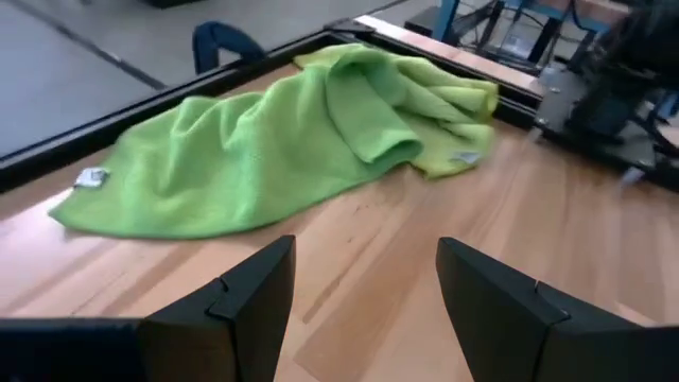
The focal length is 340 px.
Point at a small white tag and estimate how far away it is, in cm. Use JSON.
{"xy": [92, 175], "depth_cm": 23.7}
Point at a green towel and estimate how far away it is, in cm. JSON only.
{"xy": [229, 162], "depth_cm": 26.3}
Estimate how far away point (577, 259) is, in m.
0.25
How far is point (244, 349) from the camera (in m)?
0.06
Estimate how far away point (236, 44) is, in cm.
37.4
